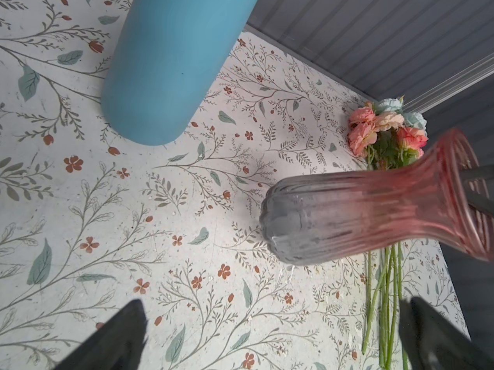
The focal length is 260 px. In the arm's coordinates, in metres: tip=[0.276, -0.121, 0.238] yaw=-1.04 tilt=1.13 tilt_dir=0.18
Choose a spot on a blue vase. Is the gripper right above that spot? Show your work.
Blue vase: at (189, 12)
Spot straight below the gripper: (132, 329)
Gap right in the image ≈ -0.048 m (measured in the arm's xy plane; from this camera angle, the point appears right of the landing spot)
Gap up in the image ≈ 0.175 m
Image right, in the arm's axes = (cos(yaw), sin(yaw)) = (cos(-1.04), sin(-1.04)) = (0.506, -0.862)
Image up, in the arm's axes = (-sin(yaw), cos(yaw)) = (0.862, 0.506)
Move = gap right × image right + gap up × image up = -0.048 × (0.506, -0.862) + 0.175 × (0.862, 0.506) = (0.127, 0.130) m
Goal = tip + move = (0.276, -0.121) + (0.127, 0.130) = (0.403, 0.009) m
Length of the move = √(0.127² + 0.130²) = 0.182 m
Lined up (within 0.02 m)? 0.182 ≥ 0.02, so no
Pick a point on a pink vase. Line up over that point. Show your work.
Pink vase: at (330, 216)
Spot straight below the gripper: (132, 329)
Gap right in the image ≈ 0.126 m
Gap up in the image ≈ 0.086 m
Image right, in the arm's axes = (cos(yaw), sin(yaw)) = (cos(-1.04), sin(-1.04)) = (0.506, -0.862)
Image up, in the arm's axes = (-sin(yaw), cos(yaw)) = (0.862, 0.506)
Move = gap right × image right + gap up × image up = 0.126 × (0.506, -0.862) + 0.086 × (0.862, 0.506) = (0.138, -0.065) m
Goal = tip + move = (0.276, -0.121) + (0.138, -0.065) = (0.414, -0.186) m
Length of the move = √(0.138² + (-0.065)²) = 0.153 m
Lined up to begin with (within 0.02 m)? 0.153 ≥ 0.02, so no
